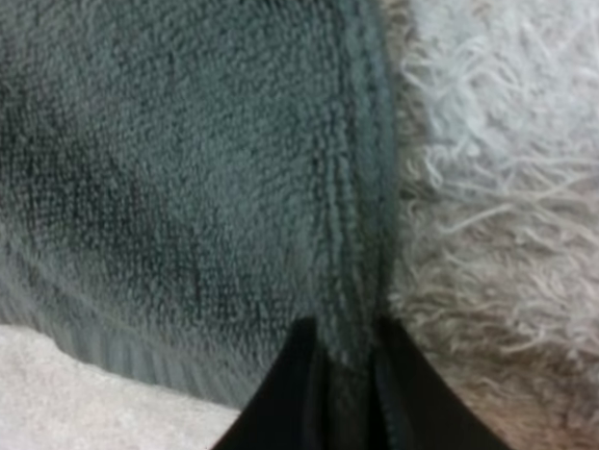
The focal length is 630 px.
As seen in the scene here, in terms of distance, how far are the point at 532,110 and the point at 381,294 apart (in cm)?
4.1

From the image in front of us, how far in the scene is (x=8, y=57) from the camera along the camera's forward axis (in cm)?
15.4

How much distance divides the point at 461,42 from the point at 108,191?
0.297 feet

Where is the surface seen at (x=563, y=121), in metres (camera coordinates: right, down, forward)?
(0.038, -0.015, 0.092)

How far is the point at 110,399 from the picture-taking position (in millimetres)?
209

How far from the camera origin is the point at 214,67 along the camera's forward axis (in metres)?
0.121

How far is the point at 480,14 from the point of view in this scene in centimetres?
9.4

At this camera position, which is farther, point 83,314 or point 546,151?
point 83,314

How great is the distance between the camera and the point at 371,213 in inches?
4.37

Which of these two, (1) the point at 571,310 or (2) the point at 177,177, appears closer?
(1) the point at 571,310

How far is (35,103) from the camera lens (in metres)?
0.155

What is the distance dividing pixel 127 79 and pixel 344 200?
56 mm

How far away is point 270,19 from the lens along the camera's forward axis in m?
0.109

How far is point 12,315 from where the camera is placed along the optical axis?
21.0 centimetres

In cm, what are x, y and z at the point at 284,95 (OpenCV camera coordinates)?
(-0.3, -2.3, 11.3)

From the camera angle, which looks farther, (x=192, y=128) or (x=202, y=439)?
(x=202, y=439)

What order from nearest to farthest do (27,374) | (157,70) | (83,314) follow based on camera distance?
1. (157,70)
2. (83,314)
3. (27,374)

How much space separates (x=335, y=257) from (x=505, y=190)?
31 millimetres

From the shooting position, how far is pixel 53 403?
238 mm

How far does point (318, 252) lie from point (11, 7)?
0.304 ft

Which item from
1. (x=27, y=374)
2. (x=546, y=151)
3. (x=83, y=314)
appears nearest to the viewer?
(x=546, y=151)

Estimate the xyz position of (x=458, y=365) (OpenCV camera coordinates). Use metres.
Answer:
(0.030, 0.026, 0.118)
